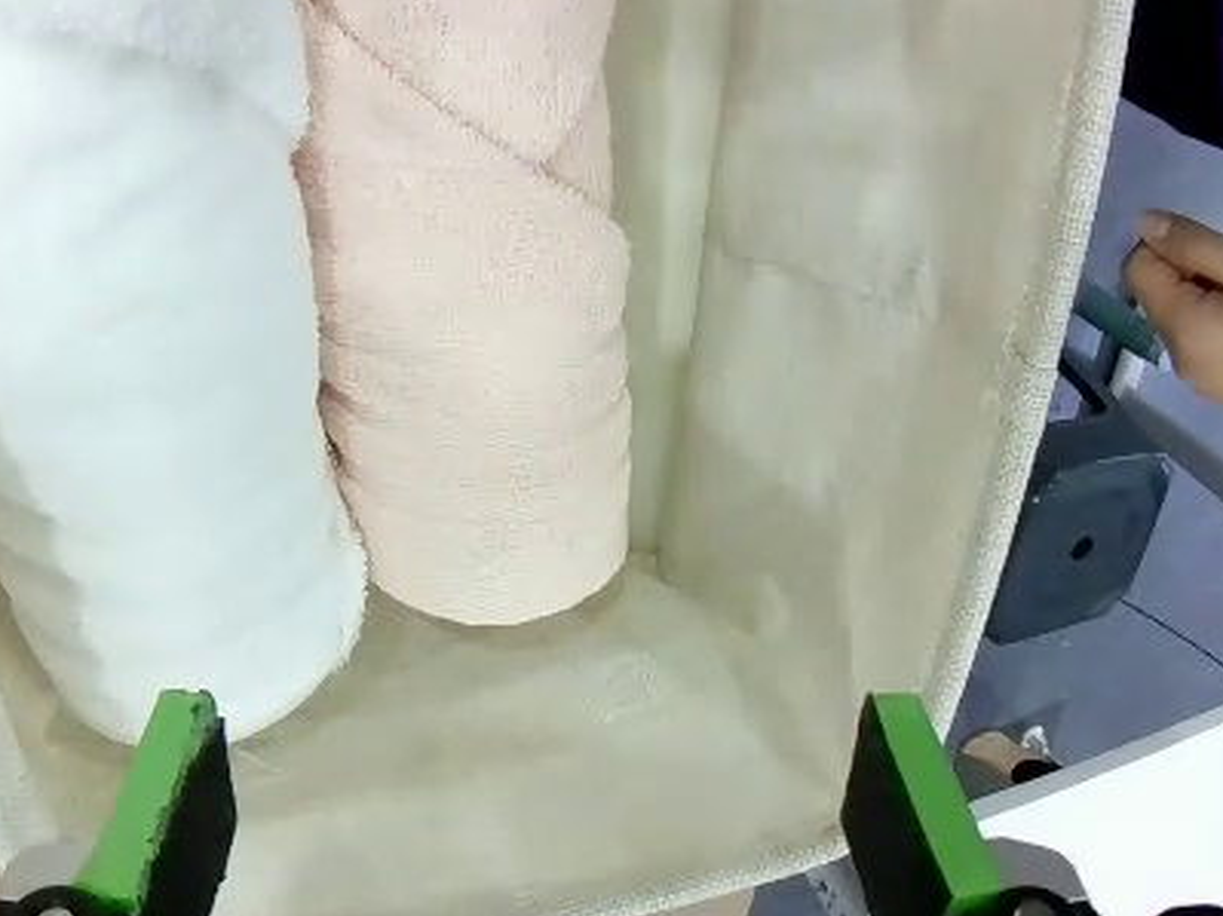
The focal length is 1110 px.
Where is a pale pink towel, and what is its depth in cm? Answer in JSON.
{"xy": [452, 215], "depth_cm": 21.0}
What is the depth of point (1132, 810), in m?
0.69
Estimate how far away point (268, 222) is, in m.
0.19
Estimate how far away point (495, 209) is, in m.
0.21
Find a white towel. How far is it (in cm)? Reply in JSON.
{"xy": [102, 369], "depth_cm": 18.1}
